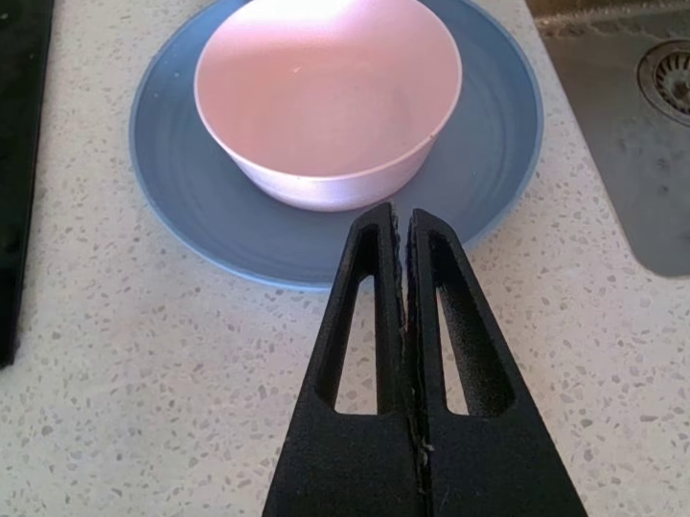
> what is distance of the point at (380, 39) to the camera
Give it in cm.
Depth: 29.7 centimetres.
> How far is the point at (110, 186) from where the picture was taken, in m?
The point at (110, 186) sits about 0.315 metres away.
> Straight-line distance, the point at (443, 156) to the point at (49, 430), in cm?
I'd say 21.6 centimetres.
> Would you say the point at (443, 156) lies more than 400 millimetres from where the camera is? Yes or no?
No.
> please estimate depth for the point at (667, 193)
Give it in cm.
Depth: 53.5 centimetres.
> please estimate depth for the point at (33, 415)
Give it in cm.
The camera is 27.4 centimetres from the point at (33, 415).
